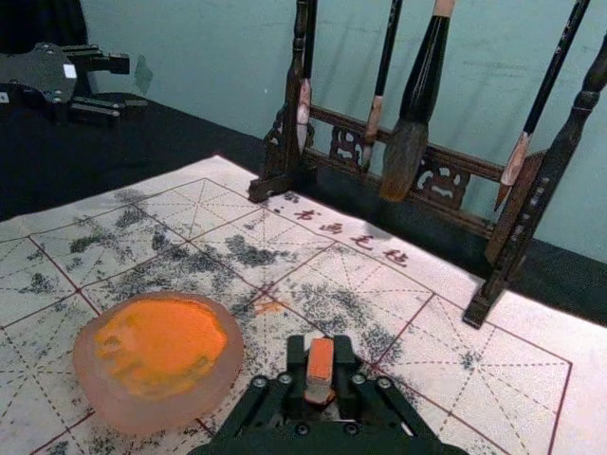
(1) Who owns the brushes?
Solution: Can't tell from the photo.
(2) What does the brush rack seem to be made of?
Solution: It seems to be made of dark carved wood.
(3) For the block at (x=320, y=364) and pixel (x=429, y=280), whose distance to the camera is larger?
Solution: pixel (x=429, y=280)
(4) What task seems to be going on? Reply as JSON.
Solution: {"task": "calligraphy or painting practice with a robot gripper"}
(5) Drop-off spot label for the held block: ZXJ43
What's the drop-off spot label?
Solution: ZXJ43
